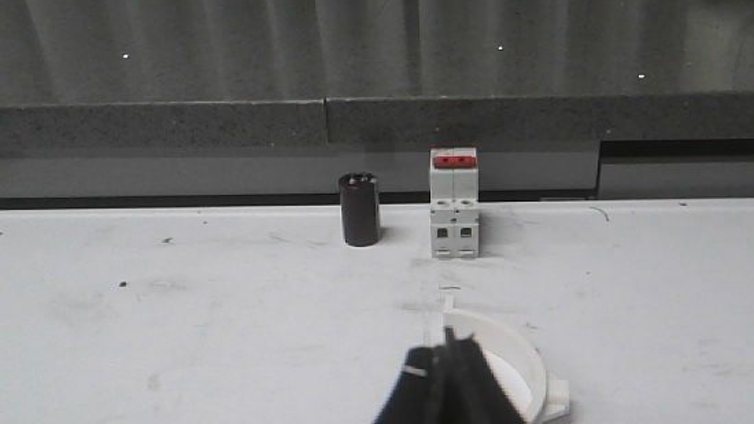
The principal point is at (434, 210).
position of the breaker wrt camera, x right, y down, z forward, units cm? [1.3, -3.3, 48.7]
camera frame is x right, y down, z forward. where is the black cylinder, in cm? [-5.7, -1.6, 50.2]
